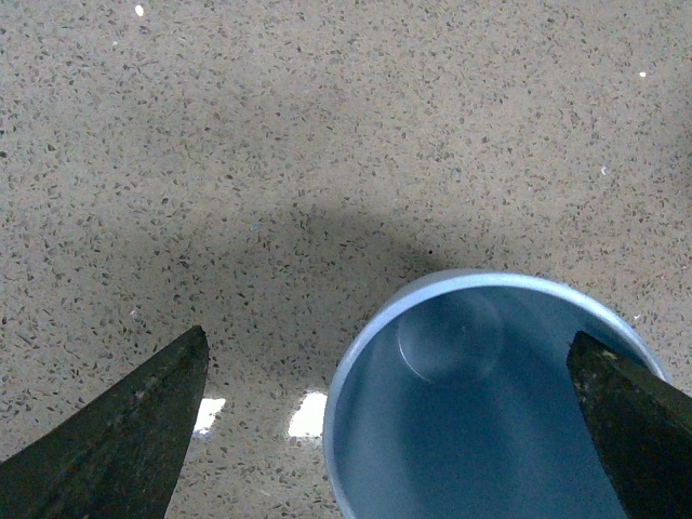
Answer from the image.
(1) i need the depth for the spot at (162, 91)
Use cm. Roughly is fine. Write numbers in words.
Solution: Nineteen centimetres.
(2) What's the range from the camera to the spot at (468, 165)? Use cm. Roughly is fine. Write numbers in words.
Solution: Twenty-one centimetres.
(3) The spot at (388, 177) — depth? Use cm. Roughly is fine. Write numbers in words.
Solution: Twenty centimetres.
(4) Does the camera see the spot at (67, 456) at a greater distance than the spot at (11, 269)? Reply YES or NO.
Solution: NO.
(5) What distance separates the spot at (274, 424) from the camera? Use cm. Roughly is fine. Write numbers in words.
Solution: Nineteen centimetres.
